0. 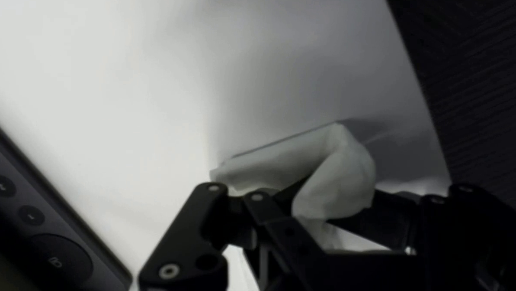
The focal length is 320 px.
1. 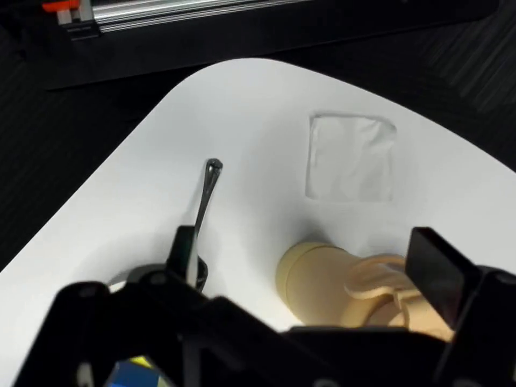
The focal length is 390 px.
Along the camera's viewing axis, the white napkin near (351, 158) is 0.51 metres out.
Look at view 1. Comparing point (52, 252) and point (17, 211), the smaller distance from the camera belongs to point (52, 252).
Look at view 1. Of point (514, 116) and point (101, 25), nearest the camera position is point (101, 25).
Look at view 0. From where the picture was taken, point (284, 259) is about 0.09 metres away.
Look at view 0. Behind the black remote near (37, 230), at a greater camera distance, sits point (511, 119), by 0.74 metres.
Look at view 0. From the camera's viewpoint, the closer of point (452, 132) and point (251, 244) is point (251, 244).
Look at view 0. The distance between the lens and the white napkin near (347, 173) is 0.13 metres.
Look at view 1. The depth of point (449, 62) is 1.40 metres.
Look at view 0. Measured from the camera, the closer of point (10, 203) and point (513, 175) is point (10, 203).
